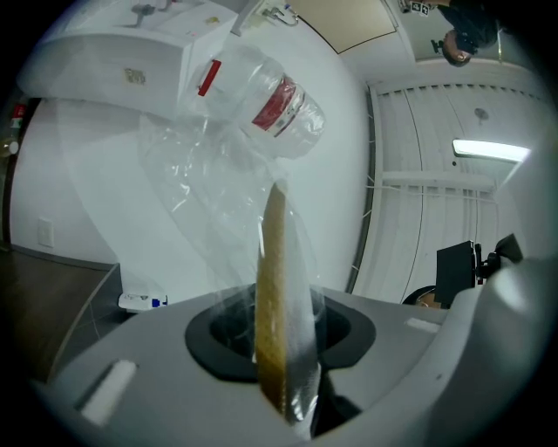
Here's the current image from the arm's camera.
the spot at [322, 127] distance from lens ... 0.4 m
the spot at [398, 188] camera distance ... 1.3 m
the spot at [399, 191] depth value ... 1.3 m
line length the spot at [399, 191] to the spot at [377, 134] ... 0.9 m
camera depth of the spot at [318, 258] ... 0.9 m
sensor-to-spot at [396, 167] distance ... 1.3 m
the spot at [377, 134] observed depth ... 1.4 m
